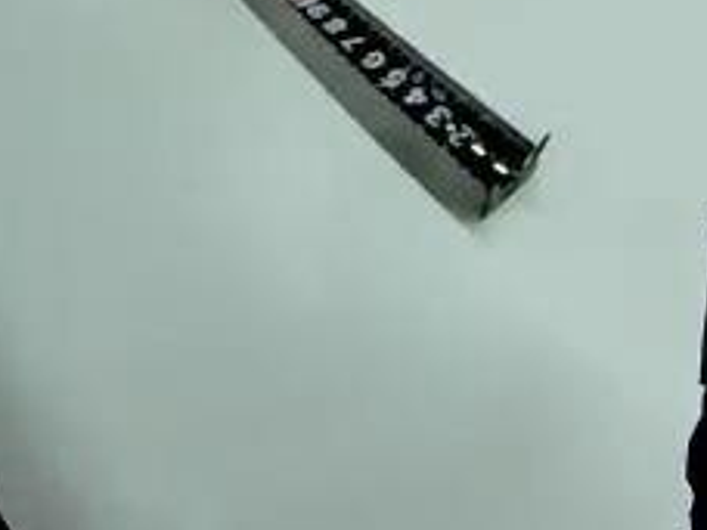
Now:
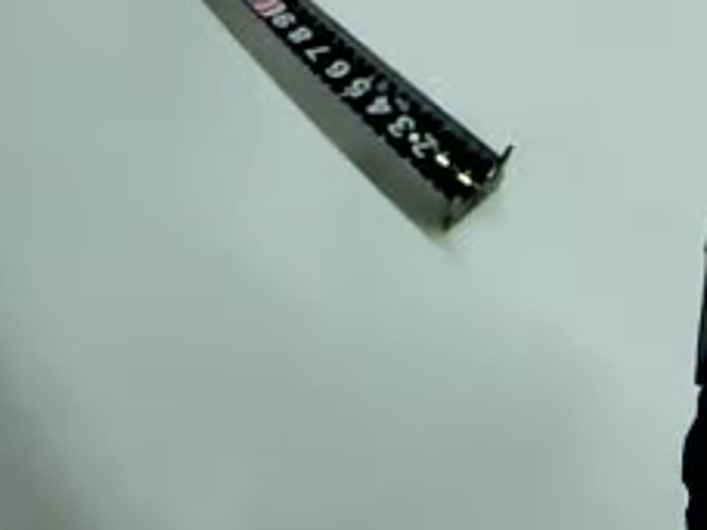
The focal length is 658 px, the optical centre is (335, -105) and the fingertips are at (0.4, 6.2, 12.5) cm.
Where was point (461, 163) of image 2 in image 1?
[497, 153]
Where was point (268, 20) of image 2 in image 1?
[302, 10]
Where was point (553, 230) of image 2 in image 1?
[583, 221]
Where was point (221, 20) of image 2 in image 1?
[254, 9]
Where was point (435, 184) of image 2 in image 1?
[473, 172]
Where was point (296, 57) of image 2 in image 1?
[331, 47]
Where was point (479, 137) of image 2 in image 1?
[515, 127]
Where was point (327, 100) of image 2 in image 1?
[363, 90]
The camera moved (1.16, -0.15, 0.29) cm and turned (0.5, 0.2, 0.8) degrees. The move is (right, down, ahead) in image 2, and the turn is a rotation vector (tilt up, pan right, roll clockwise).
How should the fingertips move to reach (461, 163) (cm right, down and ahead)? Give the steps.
In image 1: (497, 153)
Lens distortion: too large to triangulate
Estimated depth ≈ 17.6 cm
Right of the camera ≈ 3.6 cm
Down from the camera ≈ 7.7 cm
Offset = (right, down, depth) - fingertips = (3.6, 7.7, 17.6) - (0.4, 6.2, 12.5) = (3.2, 1.5, 5.1) cm
If I closed now, would that point be between the fingertips? no
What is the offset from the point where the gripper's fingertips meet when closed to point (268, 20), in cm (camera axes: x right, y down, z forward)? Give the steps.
In image 1: (302, 10)
Lens distortion: small
Without the rotation = (302, 10) rotated by (-0.5, -0.2, -0.8) degrees = (301, 16)
Shift in x = 301 - 268 = 33 px
Pixels from centre = 301 - 335 = -34 px
Depth = (focal length * move right - pixels from centre * move ahead) / shift = (658 * 1.16 - (-34) * 0.29) / 33 = (763.28 - (-9.86)) / 33 = 773.14 / 33 = 23.4 cm
Right of the camera = (x - centre x) * depth / focal length = (268 - 335) * 23.4 / 658 = -2.4 cm
Down from the camera = (y - centre y) * depth / focal length = (20 - (-105)) * 23.4 / 658 = 4.4 cm
Offset = (right, down, depth) - fingertips = (-2.4, 4.4, 23.4) - (0.4, 6.2, 12.5) = (-2.8, -1.8, 10.9) cm
If I closed now, would that point be between the fingertips? no
